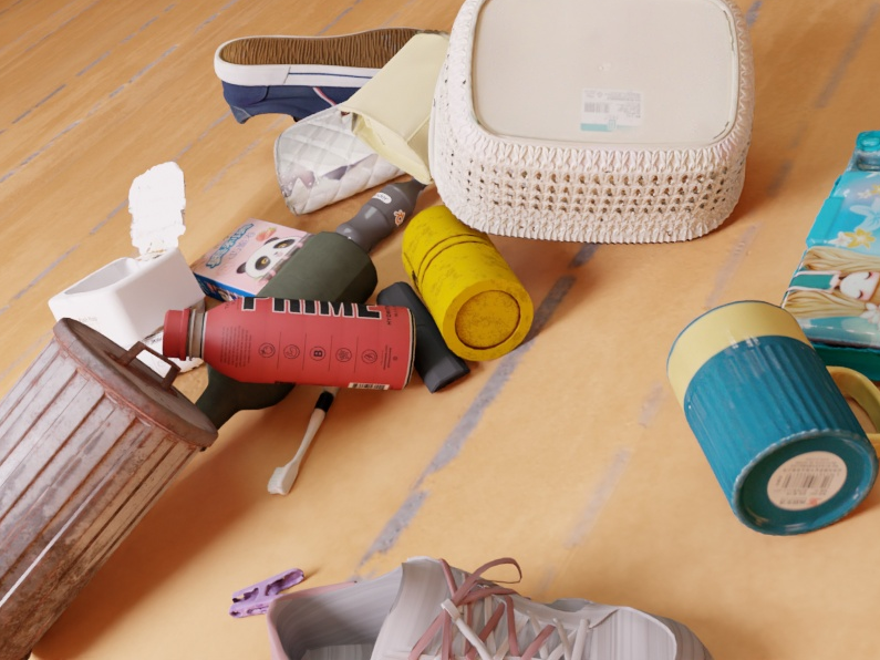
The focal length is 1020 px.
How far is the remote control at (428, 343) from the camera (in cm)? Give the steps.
Edge pixels: (386, 287), (451, 383)
Actual size parallel to the image plane: about 9.0 cm
Apparent size = sqrt((451 - 386)^2 + (383 - 287)^2) = 116 px
Distance = focal length * actual size / apparent size = 1020 * 9.0 / 116 = 79.1 cm
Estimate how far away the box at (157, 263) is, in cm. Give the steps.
Edge pixels: (171, 161), (60, 319)
Actual size parallel to the image plane: about 17.8 cm
Apparent size = sqrt((171 - 60)^2 + (319 - 161)^2) = 193 px
Distance = focal length * actual size / apparent size = 1020 * 17.8 / 193 = 94.1 cm
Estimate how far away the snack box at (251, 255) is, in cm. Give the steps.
Edge pixels: (206, 295), (289, 227)
Actual size parallel to the image plane: about 10.0 cm
Apparent size = sqrt((289 - 206)^2 + (295 - 227)^2) = 107 px
Distance = focal length * actual size / apparent size = 1020 * 10.0 / 107 = 95.3 cm
